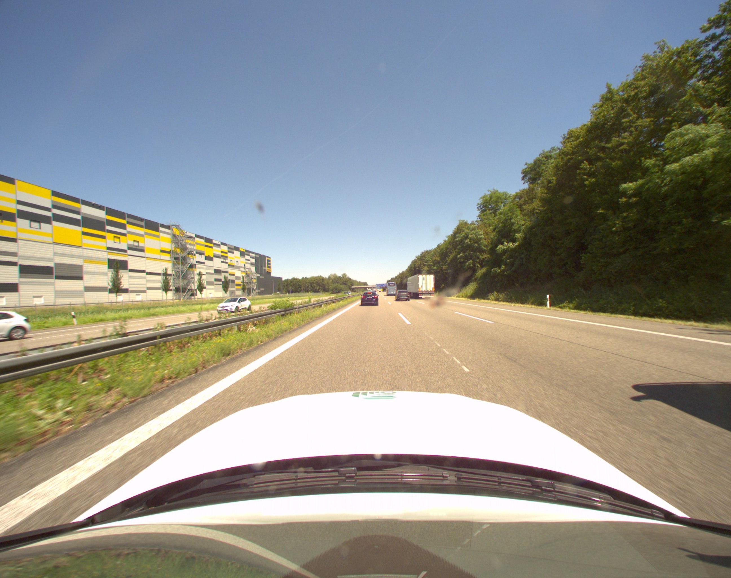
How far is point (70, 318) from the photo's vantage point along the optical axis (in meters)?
15.3

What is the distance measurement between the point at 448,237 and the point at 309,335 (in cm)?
6522

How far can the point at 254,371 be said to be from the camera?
5313mm

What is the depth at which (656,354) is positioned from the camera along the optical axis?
20.0 ft

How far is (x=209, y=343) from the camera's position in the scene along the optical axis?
7.29 m

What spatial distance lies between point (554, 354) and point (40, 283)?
9846 centimetres

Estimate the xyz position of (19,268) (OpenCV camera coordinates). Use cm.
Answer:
(-7636, -400, 5940)

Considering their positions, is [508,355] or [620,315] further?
[620,315]

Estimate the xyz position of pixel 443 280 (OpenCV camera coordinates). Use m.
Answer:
(18.53, -1.60, 69.68)

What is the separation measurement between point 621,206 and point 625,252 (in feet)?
12.2

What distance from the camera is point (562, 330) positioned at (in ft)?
32.3

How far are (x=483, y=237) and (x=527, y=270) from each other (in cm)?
1915

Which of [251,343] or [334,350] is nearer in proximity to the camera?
[334,350]

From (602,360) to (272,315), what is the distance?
12040 mm

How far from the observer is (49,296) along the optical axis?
64630 mm

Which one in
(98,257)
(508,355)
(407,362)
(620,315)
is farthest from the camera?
(98,257)

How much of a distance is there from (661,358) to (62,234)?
343 ft

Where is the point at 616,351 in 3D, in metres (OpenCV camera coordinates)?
(5.74, 1.48, 6.38)

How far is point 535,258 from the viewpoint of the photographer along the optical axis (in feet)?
95.9

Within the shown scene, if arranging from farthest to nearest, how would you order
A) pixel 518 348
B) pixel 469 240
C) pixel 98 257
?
pixel 98 257 → pixel 469 240 → pixel 518 348

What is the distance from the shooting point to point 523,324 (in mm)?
11726

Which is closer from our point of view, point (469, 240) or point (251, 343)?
point (251, 343)

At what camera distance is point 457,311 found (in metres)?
18.8
